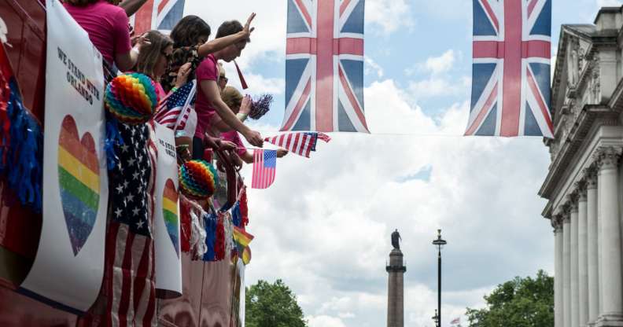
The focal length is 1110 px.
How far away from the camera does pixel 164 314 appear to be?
6.92m

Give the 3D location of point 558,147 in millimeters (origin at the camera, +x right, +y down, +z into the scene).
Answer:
(16580, -1081, 74188)

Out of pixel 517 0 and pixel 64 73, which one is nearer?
pixel 64 73

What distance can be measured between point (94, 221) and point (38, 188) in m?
0.78

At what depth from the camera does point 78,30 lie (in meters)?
5.24

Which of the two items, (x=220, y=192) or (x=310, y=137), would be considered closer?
(x=220, y=192)

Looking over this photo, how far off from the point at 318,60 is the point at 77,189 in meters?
12.0

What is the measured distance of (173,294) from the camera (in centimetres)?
679

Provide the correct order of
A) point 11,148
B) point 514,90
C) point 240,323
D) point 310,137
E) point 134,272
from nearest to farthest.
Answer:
point 11,148 → point 134,272 → point 240,323 → point 310,137 → point 514,90

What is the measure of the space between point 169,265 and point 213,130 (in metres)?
3.47

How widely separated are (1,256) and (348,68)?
12715 mm

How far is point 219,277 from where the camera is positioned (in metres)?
8.55

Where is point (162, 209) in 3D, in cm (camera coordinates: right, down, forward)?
(-89, 28, 664)

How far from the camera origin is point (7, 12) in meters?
4.46

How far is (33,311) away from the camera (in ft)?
15.1

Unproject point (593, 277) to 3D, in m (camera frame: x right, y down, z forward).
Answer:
(15.08, 6.12, 59.19)

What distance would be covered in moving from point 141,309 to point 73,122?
1.55 m

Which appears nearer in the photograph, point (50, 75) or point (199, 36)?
point (50, 75)

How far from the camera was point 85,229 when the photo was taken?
4.97 meters

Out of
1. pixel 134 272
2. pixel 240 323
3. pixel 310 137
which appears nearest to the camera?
pixel 134 272

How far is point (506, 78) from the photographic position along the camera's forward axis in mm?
16234

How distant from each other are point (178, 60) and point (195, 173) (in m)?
1.64

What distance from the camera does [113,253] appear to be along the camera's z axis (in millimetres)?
5688
